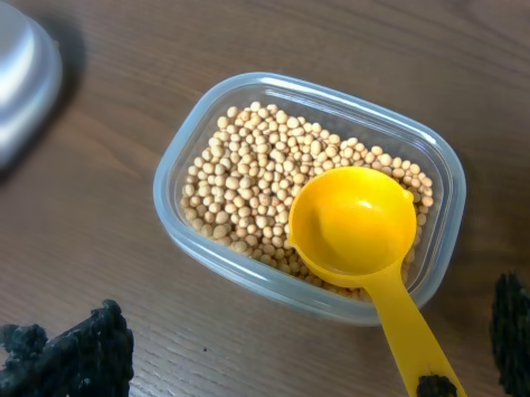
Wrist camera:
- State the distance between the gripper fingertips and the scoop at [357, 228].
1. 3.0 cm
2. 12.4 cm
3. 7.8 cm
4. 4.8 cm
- 2
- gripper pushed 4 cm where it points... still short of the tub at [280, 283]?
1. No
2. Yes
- 2
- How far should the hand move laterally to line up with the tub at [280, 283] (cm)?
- left by 0.9 cm
